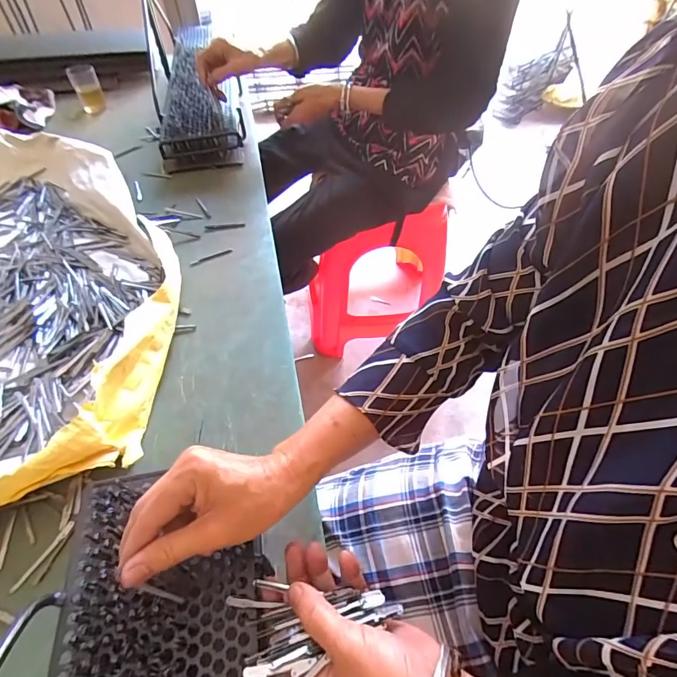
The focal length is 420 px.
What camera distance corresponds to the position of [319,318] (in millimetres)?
1270

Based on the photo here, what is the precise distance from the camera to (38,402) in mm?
479

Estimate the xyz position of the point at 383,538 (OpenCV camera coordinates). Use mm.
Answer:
(46, 202, 424)

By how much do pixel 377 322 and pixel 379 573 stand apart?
2.667 ft

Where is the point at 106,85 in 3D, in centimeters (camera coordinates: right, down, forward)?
(-61.5, -67.0, 109.6)

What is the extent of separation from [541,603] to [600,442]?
0.392 feet

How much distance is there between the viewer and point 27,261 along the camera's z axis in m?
0.640

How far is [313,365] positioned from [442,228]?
1.781 feet

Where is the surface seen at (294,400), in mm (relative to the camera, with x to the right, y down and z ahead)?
(-52, 73, 493)

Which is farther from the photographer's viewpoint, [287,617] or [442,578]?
[442,578]

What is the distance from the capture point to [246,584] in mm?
313

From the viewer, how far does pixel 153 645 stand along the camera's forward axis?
289mm

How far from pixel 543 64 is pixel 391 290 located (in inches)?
71.77

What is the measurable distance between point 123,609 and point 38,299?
1.532 feet

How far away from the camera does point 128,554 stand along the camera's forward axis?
0.268 meters

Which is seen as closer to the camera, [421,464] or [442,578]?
[442,578]

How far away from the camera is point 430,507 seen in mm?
429

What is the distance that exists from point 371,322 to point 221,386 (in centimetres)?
71.6

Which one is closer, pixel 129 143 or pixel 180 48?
pixel 129 143

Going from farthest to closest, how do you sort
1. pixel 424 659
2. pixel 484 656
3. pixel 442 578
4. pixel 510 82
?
pixel 510 82
pixel 442 578
pixel 484 656
pixel 424 659

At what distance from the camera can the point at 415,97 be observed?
0.853 meters

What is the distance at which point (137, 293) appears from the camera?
0.582m

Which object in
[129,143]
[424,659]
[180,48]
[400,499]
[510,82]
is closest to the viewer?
[424,659]
